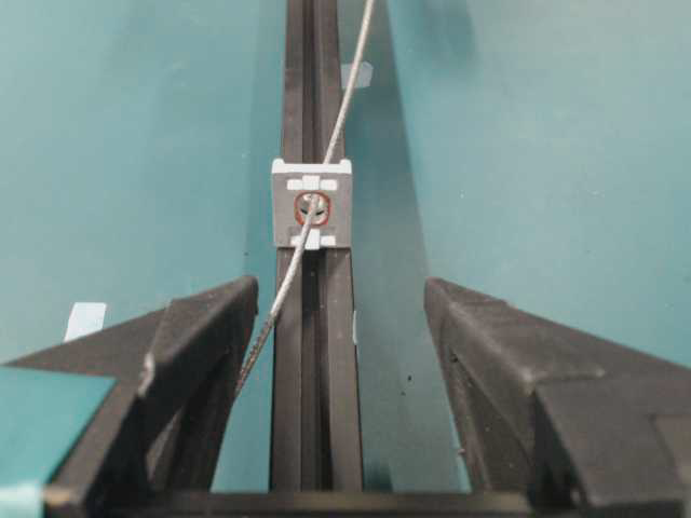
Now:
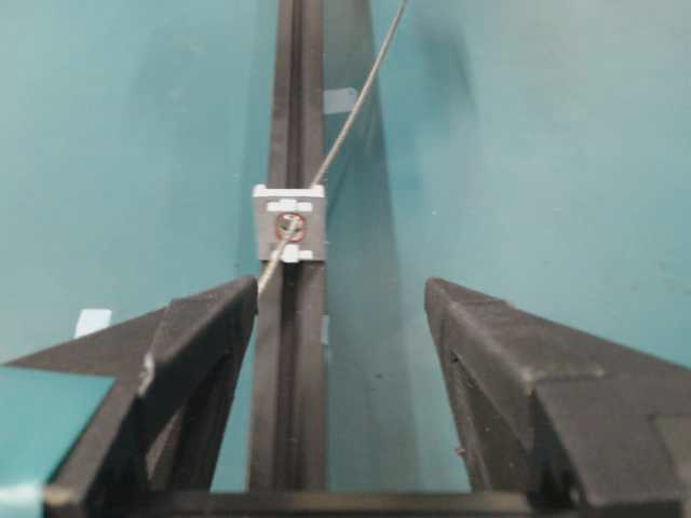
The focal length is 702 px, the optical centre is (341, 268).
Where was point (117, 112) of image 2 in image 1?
[113, 90]
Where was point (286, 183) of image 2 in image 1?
[303, 160]
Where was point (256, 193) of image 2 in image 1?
[274, 169]
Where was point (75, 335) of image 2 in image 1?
[67, 329]
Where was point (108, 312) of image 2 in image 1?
[102, 306]
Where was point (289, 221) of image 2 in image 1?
[309, 203]
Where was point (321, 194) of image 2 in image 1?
[348, 170]
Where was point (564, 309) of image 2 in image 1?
[611, 300]
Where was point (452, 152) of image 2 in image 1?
[479, 130]
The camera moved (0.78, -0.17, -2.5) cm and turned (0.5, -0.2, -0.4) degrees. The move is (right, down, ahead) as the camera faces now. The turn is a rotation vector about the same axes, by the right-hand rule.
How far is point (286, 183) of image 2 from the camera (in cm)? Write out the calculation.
Same point in image 1: (303, 160)
Lens distortion: small
Corrected for the turn = (303, 160) rotated by (-0.5, 0.2, 0.4) degrees = (306, 166)
Shift in x = 306 - 286 = 20 px
Pixels from centre = 306 - 341 = -35 px
Depth = (focal length × move right - pixels from centre × move ahead) / shift = (702 × 0.78 - (-35) × (-2.5)) / 20 = (547.56 - 87.5) / 20 = 460.06 / 20 = 23.0 cm
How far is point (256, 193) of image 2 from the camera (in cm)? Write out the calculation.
Same point in image 1: (274, 169)
Lens distortion: small
Corrected for the turn = (274, 169) rotated by (-0.5, 0.2, 0.4) degrees = (277, 175)
Shift in x = 277 - 256 = 21 px
Pixels from centre = 277 - 341 = -64 px
Depth = (focal length × move right - pixels from centre × move ahead) / shift = (702 × 0.78 - (-64) × (-2.5)) / 21 = (547.56 - 160) / 21 = 387.56 / 21 = 18.5 cm
